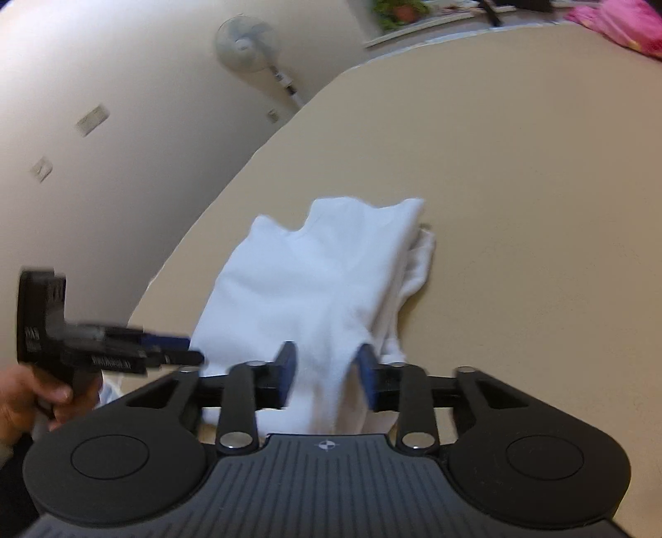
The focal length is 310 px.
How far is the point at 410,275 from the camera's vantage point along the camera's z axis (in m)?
0.262

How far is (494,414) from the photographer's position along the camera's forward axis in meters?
0.063

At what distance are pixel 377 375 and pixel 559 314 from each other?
180mm

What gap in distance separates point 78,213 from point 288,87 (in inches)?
59.41

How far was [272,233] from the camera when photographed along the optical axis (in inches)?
14.02

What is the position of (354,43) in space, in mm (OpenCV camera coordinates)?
(171, -1495, 1562)

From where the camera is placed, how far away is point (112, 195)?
48.33 inches

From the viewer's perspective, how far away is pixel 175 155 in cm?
148.2

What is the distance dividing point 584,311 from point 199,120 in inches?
76.41

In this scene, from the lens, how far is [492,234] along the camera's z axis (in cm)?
26.7

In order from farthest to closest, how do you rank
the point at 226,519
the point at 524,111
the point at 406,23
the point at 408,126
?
the point at 406,23 → the point at 408,126 → the point at 524,111 → the point at 226,519

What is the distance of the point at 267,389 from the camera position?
95 millimetres

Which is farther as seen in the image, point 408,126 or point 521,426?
point 408,126

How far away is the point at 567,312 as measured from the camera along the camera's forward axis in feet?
0.593

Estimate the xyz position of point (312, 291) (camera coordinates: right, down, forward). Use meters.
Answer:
(-0.012, 0.011, 0.241)

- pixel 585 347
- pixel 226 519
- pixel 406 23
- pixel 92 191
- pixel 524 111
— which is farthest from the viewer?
pixel 406 23

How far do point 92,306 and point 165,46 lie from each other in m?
1.531

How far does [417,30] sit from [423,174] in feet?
5.672

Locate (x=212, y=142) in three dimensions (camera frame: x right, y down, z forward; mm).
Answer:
(-690, -809, 1653)

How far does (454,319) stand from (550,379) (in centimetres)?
9.4

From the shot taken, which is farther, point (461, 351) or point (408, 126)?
point (408, 126)

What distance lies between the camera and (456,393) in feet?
0.271

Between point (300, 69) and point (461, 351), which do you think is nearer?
point (461, 351)
